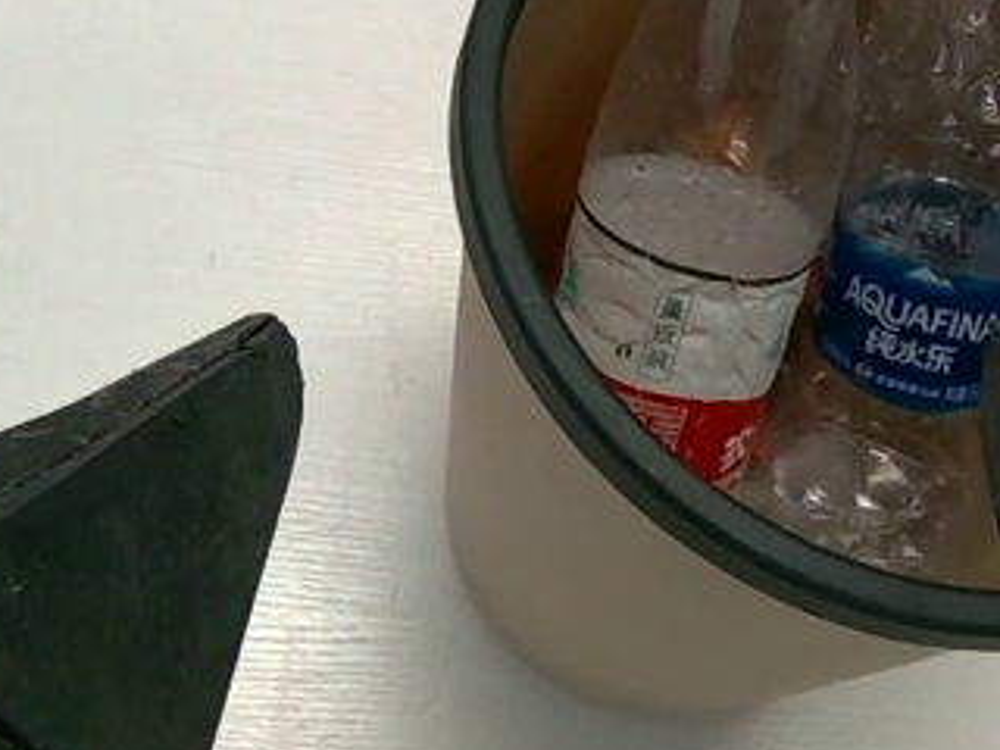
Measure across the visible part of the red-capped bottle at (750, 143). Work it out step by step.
Real size ≈ 6.0 cm
Edges: (606, 96), (840, 173)
Apparent size = √((840 − 606)² + (173 − 96)²) = 246 px
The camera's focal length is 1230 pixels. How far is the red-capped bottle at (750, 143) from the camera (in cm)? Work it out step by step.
Distance from the camera = focal length × real size / apparent size = 1230 × 6.0 / 246 = 30.0 cm
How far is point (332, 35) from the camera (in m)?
0.517
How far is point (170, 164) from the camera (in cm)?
47.0
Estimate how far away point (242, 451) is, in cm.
13.1
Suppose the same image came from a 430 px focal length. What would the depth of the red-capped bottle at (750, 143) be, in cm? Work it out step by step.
Distance from the camera = focal length × real size / apparent size = 430 × 6.0 / 246 = 10.5 cm
